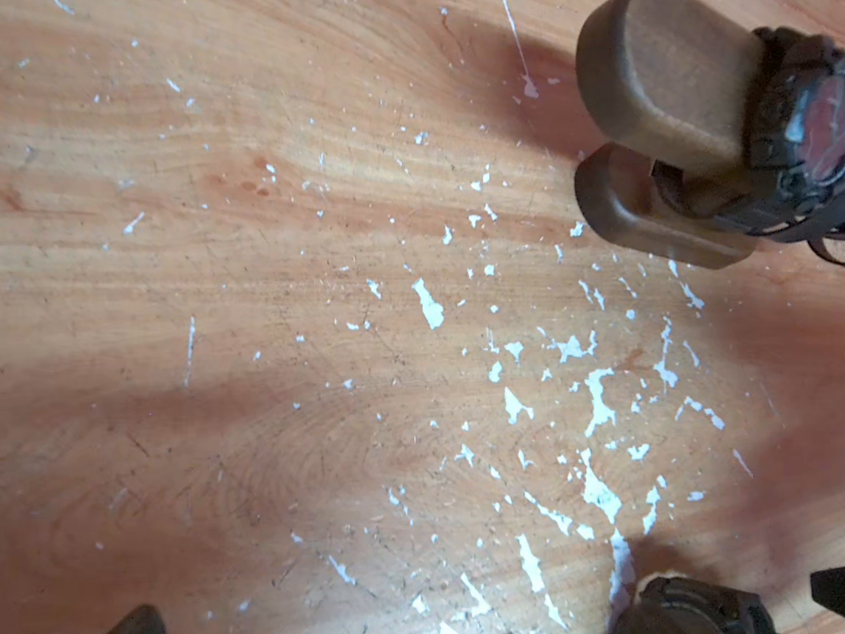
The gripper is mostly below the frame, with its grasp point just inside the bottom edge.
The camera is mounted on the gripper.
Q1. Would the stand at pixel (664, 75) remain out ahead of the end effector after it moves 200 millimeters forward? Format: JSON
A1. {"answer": false}

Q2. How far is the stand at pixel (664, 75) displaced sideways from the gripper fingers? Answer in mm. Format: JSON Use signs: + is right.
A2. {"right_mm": 93}

